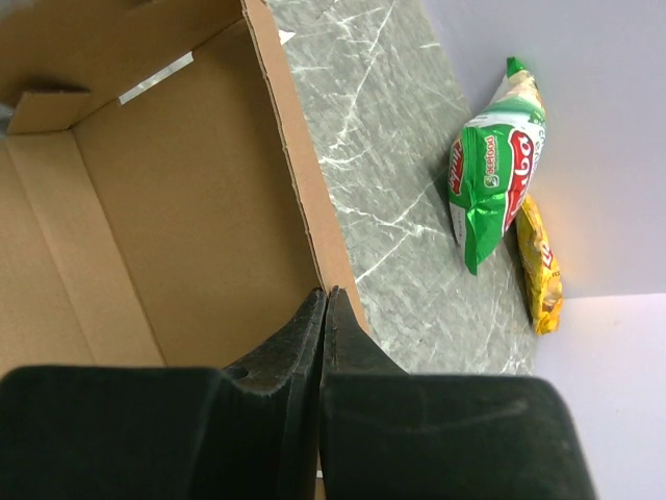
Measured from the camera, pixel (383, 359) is 8 cm away.
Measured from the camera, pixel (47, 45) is 14 cm away.
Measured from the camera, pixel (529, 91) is 52 cm away.
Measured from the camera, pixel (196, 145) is 18 cm away.
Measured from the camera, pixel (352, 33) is 41 cm away.
